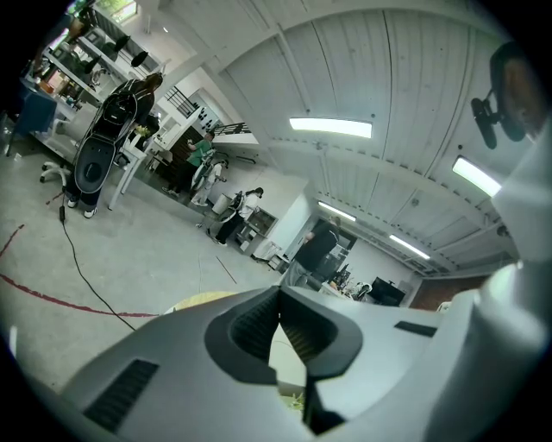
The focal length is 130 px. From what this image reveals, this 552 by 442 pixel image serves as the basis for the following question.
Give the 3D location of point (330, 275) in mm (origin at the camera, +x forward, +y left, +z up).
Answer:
(2121, -977, -960)

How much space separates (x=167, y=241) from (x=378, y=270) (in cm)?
555.3

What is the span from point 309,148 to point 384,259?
4.297 metres

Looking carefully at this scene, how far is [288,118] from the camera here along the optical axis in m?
2.141

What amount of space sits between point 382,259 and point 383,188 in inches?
112.96

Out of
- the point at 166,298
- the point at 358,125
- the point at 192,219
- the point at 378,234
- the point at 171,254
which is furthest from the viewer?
the point at 378,234

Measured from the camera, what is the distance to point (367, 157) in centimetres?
178.8

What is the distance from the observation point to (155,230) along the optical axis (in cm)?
146.6

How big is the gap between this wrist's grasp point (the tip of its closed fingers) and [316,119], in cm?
197.3

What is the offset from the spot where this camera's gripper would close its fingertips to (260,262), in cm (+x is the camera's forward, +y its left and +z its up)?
(353.9, 46.9, -110.3)

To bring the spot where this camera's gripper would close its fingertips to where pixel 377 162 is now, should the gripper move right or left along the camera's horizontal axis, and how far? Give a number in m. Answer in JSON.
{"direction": "right", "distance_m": 1.644}

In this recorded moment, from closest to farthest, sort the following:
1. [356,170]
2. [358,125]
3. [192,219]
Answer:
1. [358,125]
2. [356,170]
3. [192,219]

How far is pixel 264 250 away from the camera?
11.939 ft

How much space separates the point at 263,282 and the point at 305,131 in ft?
10.277

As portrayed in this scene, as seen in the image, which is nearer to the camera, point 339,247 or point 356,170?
point 356,170

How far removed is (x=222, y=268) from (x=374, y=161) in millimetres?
3048

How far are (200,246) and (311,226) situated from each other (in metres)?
4.266

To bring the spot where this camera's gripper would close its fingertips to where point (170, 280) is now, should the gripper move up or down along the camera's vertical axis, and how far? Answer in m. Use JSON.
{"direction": "down", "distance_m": 0.527}

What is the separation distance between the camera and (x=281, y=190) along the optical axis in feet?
13.094

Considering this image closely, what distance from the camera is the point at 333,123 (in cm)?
130.8

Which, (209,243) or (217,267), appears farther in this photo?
(209,243)

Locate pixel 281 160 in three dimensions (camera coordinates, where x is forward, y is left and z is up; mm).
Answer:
(3764, -173, 1907)

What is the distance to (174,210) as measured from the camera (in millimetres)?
2398

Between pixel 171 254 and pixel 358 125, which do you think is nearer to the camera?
pixel 358 125

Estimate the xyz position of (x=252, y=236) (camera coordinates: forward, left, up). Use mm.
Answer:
(3312, 613, -386)

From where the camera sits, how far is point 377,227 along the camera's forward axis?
3.108 m

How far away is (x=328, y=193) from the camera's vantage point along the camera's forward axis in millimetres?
3921
